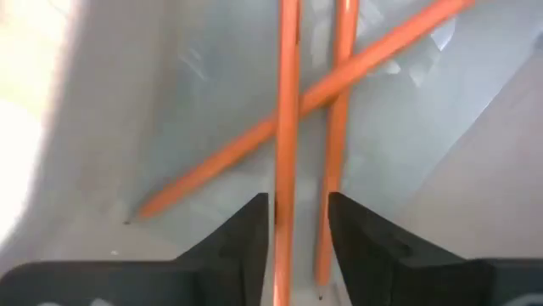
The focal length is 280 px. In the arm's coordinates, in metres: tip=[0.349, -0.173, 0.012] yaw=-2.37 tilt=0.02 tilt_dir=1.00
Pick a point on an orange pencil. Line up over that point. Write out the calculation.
Orange pencil: pixel (351, 70)
Spot straight below the gripper: (298, 201)
Offset right in the image ≈ 0.016 m
Offset up in the image ≈ 0.050 m
Image right, in the arm's axes = (cos(yaw), sin(yaw)) = (cos(-2.37), sin(-2.37)) = (-0.717, -0.697)
Image up, in the arm's axes = (-sin(yaw), cos(yaw)) = (0.697, -0.717)
Move = offset right × image right + offset up × image up = 0.016 × (-0.717, -0.697) + 0.050 × (0.697, -0.717) = (0.023, -0.047) m
Goal = tip + move = (0.349, -0.173) + (0.023, -0.047) = (0.372, -0.220) m
Distance to move = √(0.023² + (-0.047)²) = 0.052 m
Lined up before moving (within 0.02 m)? 0.052 ≥ 0.02, so no
